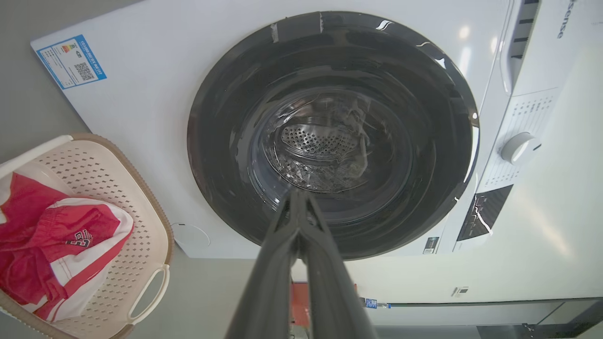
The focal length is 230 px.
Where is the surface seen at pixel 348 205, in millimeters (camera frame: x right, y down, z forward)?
(106, 93, 497)

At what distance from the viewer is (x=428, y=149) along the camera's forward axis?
369 millimetres

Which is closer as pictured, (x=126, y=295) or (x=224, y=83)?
(x=224, y=83)

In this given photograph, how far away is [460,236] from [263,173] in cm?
45.3

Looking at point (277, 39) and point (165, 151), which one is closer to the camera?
point (277, 39)

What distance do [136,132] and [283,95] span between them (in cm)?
29.3

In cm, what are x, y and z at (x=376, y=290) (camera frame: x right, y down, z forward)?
(45.2, 74.4, 132.2)

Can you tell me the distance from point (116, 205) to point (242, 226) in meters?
0.233

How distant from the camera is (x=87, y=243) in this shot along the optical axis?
367 millimetres

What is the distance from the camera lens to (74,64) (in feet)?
1.167

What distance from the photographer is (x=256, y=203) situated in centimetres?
46.5

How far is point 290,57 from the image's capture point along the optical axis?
293 mm

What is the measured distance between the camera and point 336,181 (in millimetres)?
495

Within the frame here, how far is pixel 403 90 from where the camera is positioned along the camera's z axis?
1.043ft

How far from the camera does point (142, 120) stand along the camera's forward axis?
15.98 inches

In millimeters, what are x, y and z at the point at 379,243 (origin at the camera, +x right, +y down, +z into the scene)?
(168, 168, 475)

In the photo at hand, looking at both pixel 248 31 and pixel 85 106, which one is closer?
pixel 248 31

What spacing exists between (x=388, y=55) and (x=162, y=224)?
498 mm

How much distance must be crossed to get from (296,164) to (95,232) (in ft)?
1.217

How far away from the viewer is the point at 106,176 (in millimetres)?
380

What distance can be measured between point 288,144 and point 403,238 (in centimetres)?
29.7
